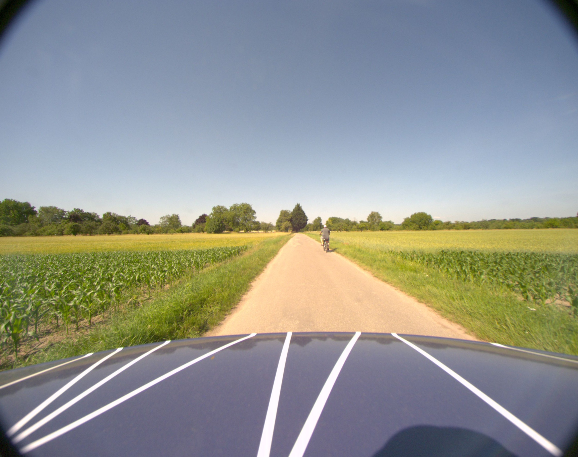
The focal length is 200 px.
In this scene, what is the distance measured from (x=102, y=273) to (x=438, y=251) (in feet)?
62.2

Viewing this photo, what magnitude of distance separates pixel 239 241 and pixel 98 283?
19.9m

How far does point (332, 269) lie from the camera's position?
8.18m

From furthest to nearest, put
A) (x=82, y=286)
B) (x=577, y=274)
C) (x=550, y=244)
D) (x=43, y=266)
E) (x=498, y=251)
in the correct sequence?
(x=550, y=244)
(x=498, y=251)
(x=43, y=266)
(x=577, y=274)
(x=82, y=286)

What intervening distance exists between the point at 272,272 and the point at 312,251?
7174 millimetres

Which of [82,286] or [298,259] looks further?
[298,259]

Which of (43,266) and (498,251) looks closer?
(43,266)

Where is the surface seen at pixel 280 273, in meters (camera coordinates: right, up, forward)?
(-0.35, -1.62, 7.68)

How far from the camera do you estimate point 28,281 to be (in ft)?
22.8

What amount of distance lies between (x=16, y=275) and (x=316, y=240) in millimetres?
25533

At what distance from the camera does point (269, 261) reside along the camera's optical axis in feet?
33.0

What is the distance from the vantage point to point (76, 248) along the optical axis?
2326 cm

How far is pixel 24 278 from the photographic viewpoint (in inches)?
316

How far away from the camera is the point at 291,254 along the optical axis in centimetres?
1301

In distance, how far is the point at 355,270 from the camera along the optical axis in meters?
8.00

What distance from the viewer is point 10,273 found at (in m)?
9.53

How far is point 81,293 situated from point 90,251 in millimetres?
20748

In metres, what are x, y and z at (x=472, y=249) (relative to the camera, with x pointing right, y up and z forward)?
(12.95, -1.34, 14.38)

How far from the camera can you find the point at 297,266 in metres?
8.78

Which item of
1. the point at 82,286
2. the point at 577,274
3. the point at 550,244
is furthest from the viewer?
the point at 550,244

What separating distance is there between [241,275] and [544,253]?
749 inches

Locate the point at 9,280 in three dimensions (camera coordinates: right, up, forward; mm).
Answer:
(-10678, -1891, 7731)

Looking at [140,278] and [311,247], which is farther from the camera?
[311,247]
